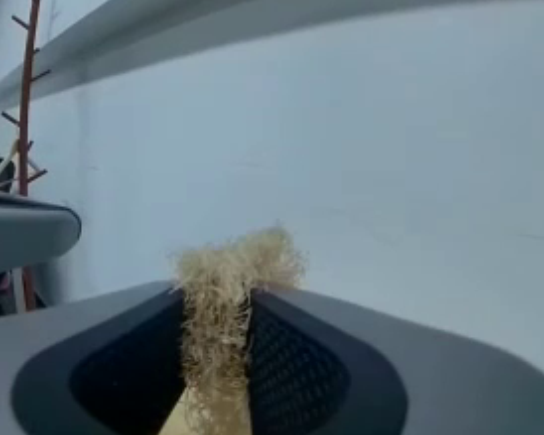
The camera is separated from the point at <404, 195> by 465 millimetres.
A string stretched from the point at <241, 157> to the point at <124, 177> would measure 470 millimetres.
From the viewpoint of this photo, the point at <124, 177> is 861 millimetres away.
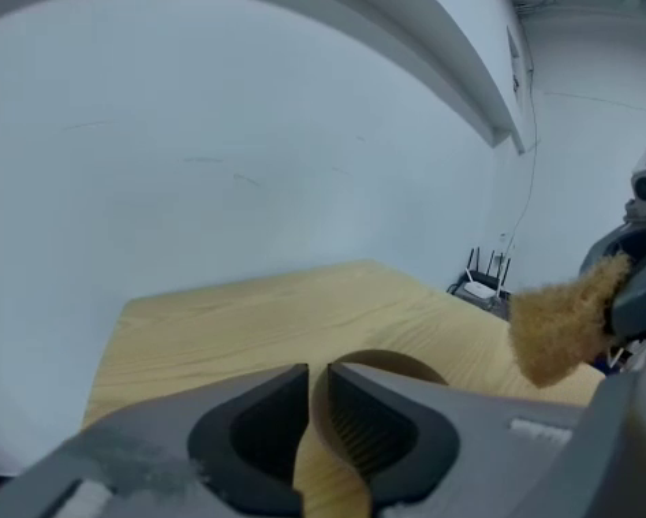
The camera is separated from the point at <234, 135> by 312 millimetres.
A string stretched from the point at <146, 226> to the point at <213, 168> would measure 151 millimetres.
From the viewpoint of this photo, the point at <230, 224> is 363 millimetres away.
